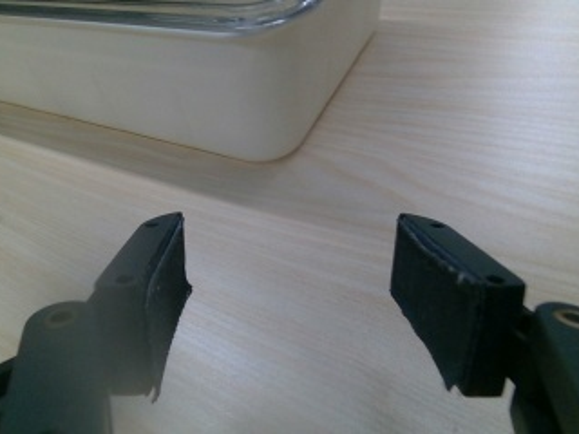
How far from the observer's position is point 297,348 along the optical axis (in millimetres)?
148

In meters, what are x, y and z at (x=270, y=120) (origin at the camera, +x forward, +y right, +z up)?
(0.191, -0.010, 0.047)

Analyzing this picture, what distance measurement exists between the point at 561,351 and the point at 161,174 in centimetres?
19.8

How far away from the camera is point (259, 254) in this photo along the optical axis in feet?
0.58

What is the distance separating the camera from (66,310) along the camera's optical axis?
0.07 meters

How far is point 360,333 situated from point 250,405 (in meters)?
0.05

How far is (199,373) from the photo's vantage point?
144 millimetres

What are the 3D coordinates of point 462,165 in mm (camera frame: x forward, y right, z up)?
(204, 85, 26)

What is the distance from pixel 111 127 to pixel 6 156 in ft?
0.25

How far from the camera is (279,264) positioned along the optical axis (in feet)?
0.57

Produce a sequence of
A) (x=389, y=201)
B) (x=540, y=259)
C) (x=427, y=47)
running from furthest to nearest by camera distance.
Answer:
(x=427, y=47), (x=389, y=201), (x=540, y=259)

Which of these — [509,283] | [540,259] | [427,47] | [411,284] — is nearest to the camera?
[509,283]

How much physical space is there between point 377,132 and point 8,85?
0.25 metres

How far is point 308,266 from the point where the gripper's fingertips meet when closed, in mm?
61

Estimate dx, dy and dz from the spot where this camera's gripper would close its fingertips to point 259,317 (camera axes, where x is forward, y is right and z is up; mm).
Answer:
(44, -11, -34)

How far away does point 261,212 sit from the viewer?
0.19 metres

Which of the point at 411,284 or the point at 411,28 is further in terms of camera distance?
the point at 411,28

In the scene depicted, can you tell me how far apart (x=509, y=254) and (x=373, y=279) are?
5.6 centimetres

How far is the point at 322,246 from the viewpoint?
0.18 meters

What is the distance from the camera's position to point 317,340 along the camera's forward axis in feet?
0.49

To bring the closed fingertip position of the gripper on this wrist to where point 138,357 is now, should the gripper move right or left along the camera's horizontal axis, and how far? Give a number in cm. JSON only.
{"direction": "left", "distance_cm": 2.6}

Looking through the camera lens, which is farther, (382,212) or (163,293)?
(382,212)

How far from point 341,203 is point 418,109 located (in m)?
0.09

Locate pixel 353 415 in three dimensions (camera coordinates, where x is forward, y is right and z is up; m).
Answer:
(0.131, 0.021, -0.065)

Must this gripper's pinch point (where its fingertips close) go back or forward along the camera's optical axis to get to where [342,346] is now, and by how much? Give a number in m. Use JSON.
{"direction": "forward", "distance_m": 0.034}

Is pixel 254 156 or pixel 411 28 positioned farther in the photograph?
pixel 411 28

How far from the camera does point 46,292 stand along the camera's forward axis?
173 millimetres
